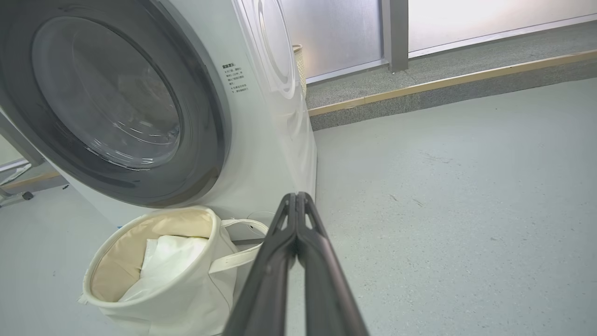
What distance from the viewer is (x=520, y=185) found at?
58.9cm

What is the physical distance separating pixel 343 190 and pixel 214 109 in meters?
0.513

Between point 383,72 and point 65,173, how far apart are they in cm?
132.4

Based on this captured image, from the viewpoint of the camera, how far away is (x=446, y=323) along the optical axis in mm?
405

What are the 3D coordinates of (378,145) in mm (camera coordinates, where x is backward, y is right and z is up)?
(-911, 324, 87)

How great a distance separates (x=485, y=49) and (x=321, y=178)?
1.079 metres

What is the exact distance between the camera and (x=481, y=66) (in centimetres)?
96.8

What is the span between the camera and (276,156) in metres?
0.473

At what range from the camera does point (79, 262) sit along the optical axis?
32.90 inches

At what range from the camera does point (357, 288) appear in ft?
1.637

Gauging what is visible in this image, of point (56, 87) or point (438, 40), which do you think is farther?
point (438, 40)

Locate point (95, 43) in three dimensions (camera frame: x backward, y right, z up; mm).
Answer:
(-390, -357, 220)

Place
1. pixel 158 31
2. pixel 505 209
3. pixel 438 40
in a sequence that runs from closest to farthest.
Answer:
pixel 158 31
pixel 505 209
pixel 438 40

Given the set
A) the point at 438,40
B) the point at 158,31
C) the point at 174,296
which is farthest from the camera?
the point at 438,40

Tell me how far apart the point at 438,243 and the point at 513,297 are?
0.516ft

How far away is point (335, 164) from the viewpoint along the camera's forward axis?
34.91 inches

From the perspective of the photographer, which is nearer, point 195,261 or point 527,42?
point 195,261

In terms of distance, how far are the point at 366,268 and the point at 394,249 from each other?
83mm

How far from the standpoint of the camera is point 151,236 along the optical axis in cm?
62.1

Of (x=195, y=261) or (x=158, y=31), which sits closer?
(x=158, y=31)

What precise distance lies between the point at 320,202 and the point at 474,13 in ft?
3.885

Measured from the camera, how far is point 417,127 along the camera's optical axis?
3.082 feet

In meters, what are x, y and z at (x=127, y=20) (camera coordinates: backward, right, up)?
(-0.323, -0.247, 0.214)
